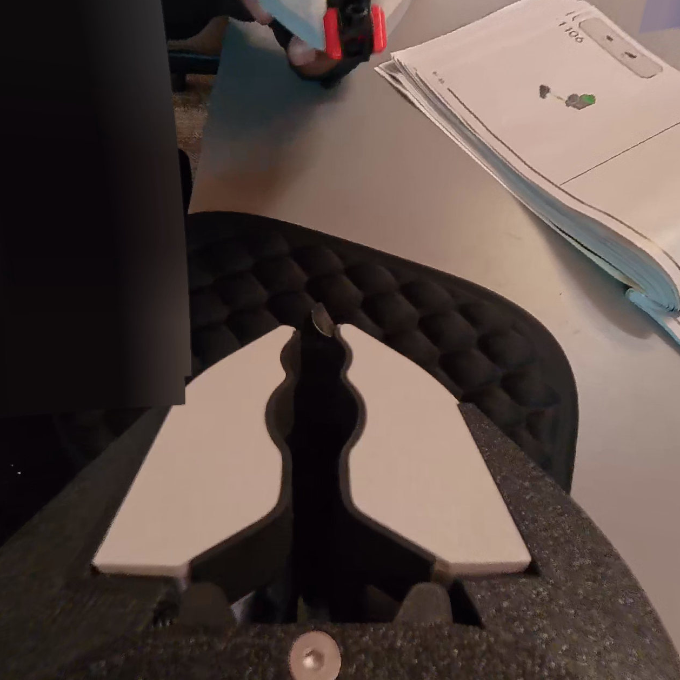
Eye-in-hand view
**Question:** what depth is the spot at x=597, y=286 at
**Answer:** It's 7.7 in away.

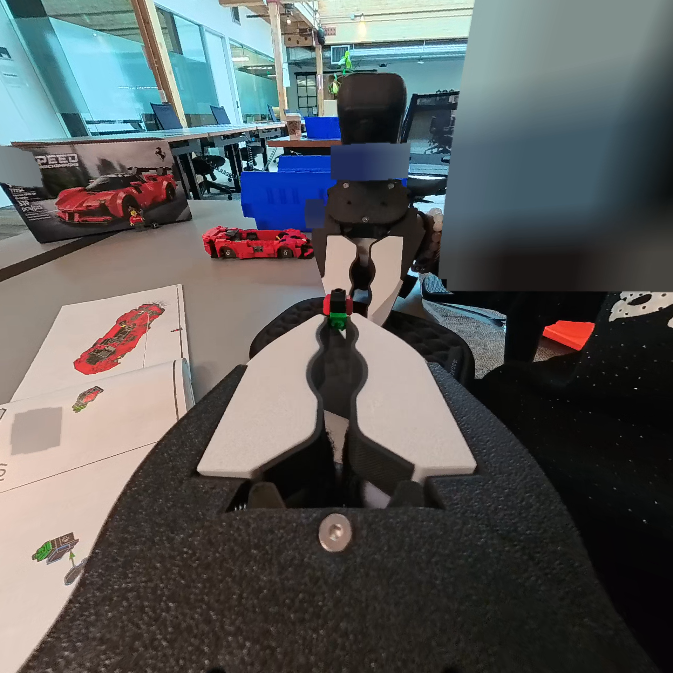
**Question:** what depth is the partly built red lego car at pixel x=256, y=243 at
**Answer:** It's 16.7 in away.

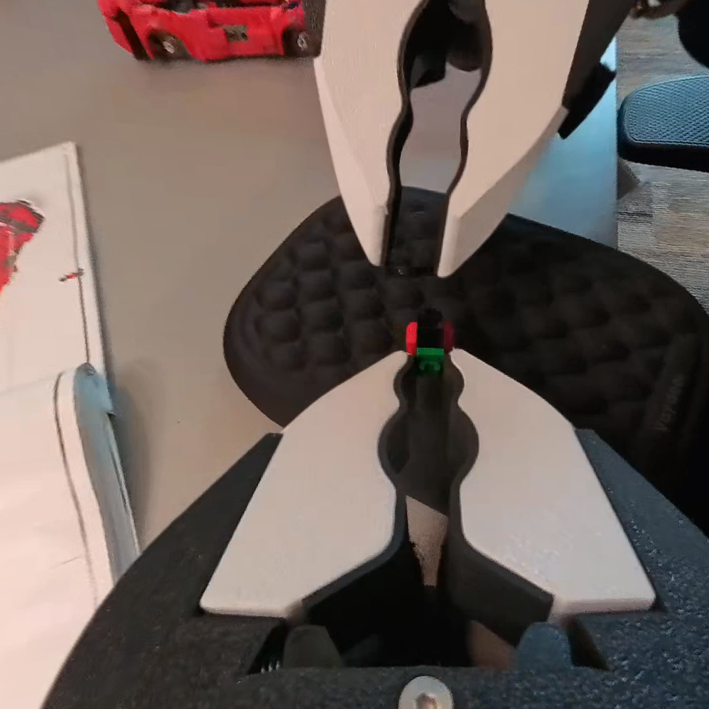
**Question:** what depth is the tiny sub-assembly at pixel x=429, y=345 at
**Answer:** It's 5.4 in away.

